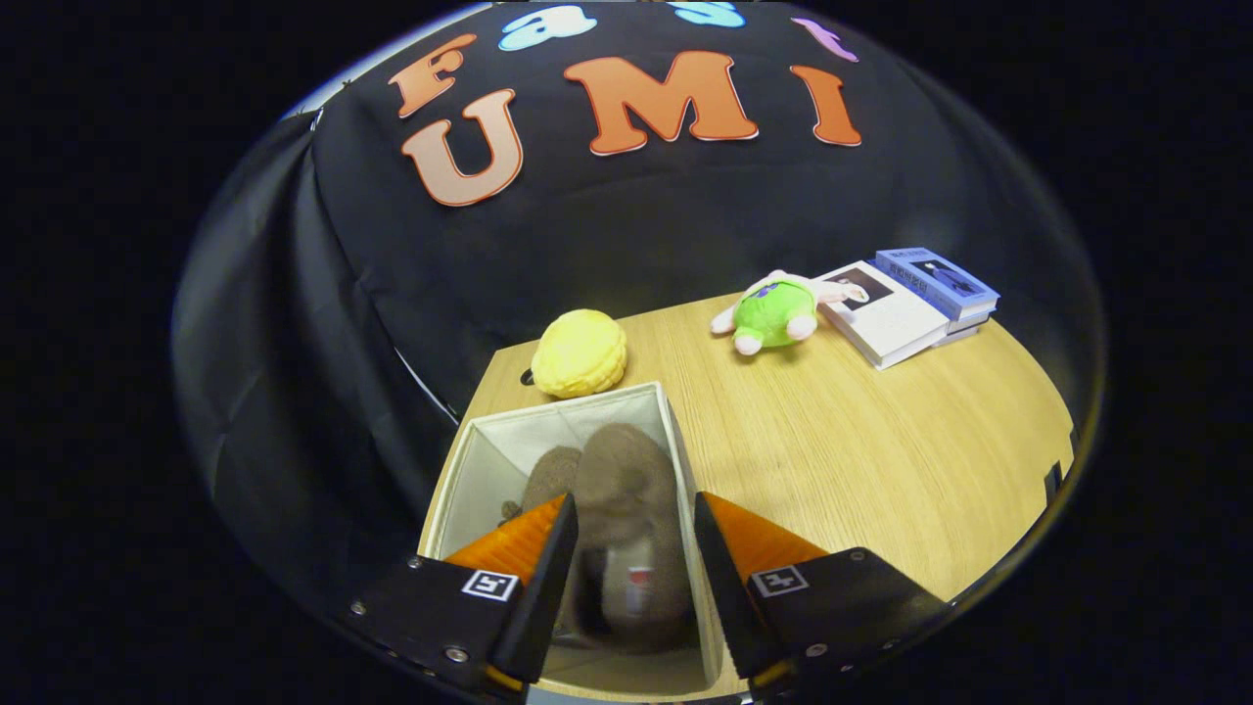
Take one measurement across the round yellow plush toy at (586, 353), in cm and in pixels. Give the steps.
Physical span ≈ 15.0 cm
Edge pixels: (534, 353), (626, 353)
Apparent span = 626 - 534 = 92 px
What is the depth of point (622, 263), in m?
0.70
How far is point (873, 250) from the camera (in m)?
0.65
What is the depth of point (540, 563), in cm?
8.3
